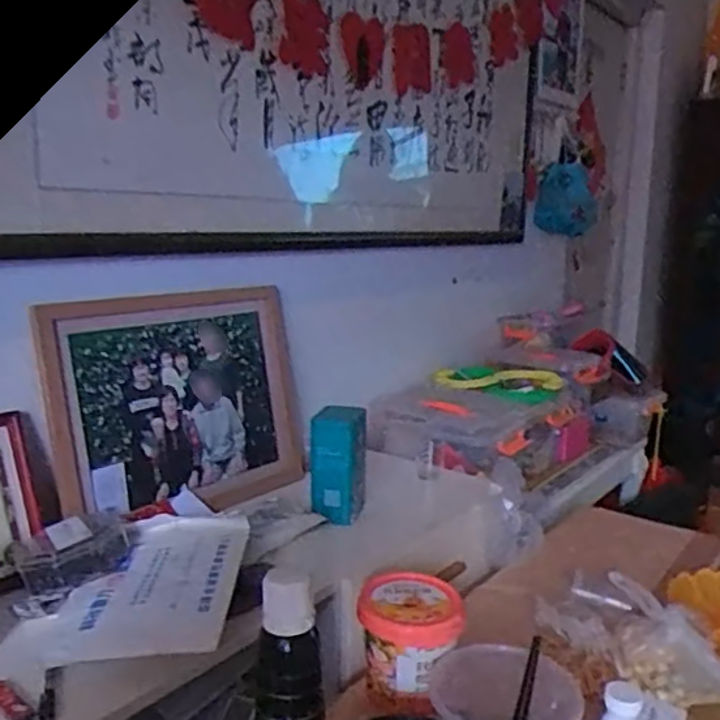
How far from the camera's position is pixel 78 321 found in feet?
3.526

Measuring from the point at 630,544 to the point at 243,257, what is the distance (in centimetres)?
91.4

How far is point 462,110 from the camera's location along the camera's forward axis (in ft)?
5.792

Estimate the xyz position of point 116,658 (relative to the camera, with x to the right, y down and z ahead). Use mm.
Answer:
(-265, 325, 789)

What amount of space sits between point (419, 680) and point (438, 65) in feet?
4.283

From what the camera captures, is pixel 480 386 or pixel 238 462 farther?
pixel 480 386

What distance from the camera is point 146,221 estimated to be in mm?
1143

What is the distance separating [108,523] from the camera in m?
1.001

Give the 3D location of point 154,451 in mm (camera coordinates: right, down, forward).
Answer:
(-329, 147, 1157)

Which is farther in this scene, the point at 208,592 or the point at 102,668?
the point at 208,592

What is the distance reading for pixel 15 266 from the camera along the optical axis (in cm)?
101.8

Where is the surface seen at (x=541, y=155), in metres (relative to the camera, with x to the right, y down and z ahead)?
(0.510, -0.572, 2.030)

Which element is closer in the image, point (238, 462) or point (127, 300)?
point (127, 300)

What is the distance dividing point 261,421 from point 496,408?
556mm

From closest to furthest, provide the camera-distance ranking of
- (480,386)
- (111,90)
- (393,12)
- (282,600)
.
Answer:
(282,600) < (111,90) < (393,12) < (480,386)

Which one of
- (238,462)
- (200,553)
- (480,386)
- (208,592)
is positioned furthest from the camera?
(480,386)

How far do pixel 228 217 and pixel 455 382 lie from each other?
0.737m

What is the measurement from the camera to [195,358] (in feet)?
4.096

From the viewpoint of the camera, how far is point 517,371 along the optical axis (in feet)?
5.960

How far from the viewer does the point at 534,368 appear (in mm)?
1830

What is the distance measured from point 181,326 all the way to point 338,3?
734mm

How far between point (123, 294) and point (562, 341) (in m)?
1.316

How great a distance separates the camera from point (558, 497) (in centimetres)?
168.5
